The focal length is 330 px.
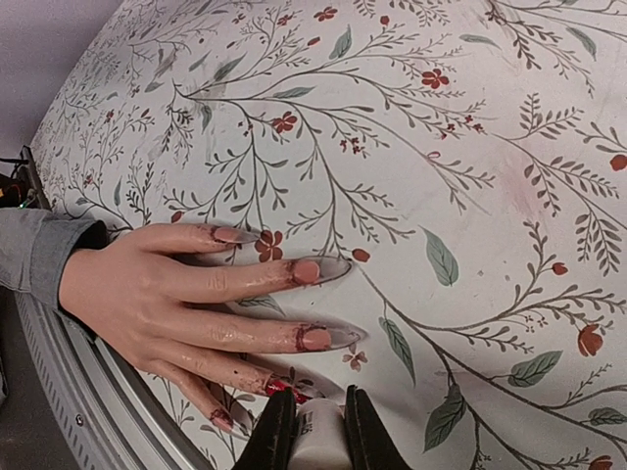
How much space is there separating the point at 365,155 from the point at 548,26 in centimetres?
13.7

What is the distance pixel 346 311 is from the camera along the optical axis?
0.467 feet

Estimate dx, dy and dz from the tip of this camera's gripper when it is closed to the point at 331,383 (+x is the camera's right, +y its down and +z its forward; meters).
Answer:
(0.006, 0.013, 0.042)

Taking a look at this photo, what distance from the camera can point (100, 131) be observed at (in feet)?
1.00

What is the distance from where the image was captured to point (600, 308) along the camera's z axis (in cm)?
9.7

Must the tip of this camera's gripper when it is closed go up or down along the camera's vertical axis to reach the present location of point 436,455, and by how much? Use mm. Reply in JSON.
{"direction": "down", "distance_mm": 38}

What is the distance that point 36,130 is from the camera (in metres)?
0.49

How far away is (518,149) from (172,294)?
176 millimetres

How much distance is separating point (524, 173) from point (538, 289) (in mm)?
50

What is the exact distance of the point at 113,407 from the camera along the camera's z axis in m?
0.19

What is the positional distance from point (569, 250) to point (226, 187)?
0.590 ft

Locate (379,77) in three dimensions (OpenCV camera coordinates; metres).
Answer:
(0.036, -0.086, 0.169)

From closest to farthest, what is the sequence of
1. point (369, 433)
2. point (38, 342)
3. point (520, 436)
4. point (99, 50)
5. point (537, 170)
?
point (369, 433) < point (520, 436) < point (537, 170) < point (38, 342) < point (99, 50)

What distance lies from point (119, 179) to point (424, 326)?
26.2 cm

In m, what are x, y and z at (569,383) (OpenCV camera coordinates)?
(0.099, 0.059, 0.095)

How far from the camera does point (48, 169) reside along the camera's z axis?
14.34 inches

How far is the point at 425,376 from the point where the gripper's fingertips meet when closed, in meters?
0.05

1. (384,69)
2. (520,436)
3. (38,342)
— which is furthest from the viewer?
(38,342)

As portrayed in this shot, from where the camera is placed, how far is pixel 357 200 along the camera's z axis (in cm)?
15.5

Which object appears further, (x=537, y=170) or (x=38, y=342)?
(x=38, y=342)

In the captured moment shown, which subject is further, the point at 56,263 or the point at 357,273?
the point at 56,263

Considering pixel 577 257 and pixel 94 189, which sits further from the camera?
pixel 94 189

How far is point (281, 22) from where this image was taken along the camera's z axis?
0.22 metres

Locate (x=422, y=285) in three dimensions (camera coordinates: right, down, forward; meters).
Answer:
(0.044, 0.021, 0.132)

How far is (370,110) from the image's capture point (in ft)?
0.54

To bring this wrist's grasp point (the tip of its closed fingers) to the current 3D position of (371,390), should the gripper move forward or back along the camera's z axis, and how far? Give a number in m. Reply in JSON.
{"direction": "forward", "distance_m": 0.035}

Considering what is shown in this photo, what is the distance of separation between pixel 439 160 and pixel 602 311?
0.322ft
